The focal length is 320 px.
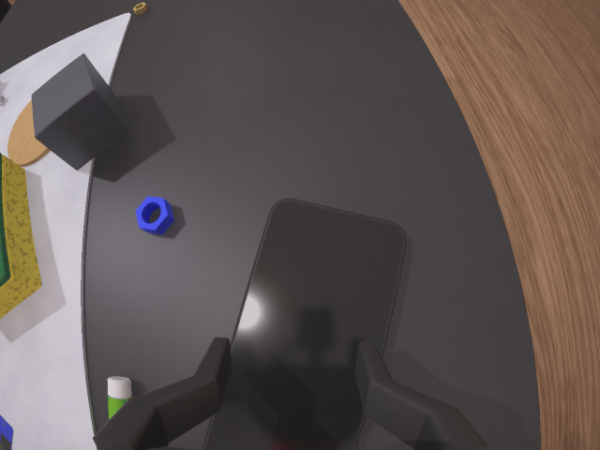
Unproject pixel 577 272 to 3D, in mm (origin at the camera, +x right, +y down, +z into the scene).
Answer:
(876, 149, 751)

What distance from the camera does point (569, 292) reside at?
73.6 cm

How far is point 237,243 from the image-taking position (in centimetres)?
17.3

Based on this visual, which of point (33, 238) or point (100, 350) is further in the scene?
point (33, 238)

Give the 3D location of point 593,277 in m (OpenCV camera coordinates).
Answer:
(0.963, 0.170, 0.740)

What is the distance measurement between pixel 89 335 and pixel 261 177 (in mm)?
143

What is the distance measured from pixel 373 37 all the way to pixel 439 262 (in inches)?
6.95

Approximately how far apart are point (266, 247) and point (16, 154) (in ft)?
0.796

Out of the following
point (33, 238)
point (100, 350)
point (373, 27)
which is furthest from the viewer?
point (373, 27)

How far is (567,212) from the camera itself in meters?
0.811

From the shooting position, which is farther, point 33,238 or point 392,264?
point 33,238

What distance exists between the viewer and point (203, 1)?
24.7cm

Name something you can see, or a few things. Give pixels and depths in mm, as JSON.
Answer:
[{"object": "nut", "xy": [147, 212], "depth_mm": 177}, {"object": "cube", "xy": [77, 113], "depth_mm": 157}, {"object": "phone", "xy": [307, 329], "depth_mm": 150}]

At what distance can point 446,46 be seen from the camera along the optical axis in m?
1.033

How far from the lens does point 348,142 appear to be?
18.9 centimetres

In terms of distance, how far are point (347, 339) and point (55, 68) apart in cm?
35.4

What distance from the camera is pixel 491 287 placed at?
158 millimetres

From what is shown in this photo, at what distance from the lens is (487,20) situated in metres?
1.097
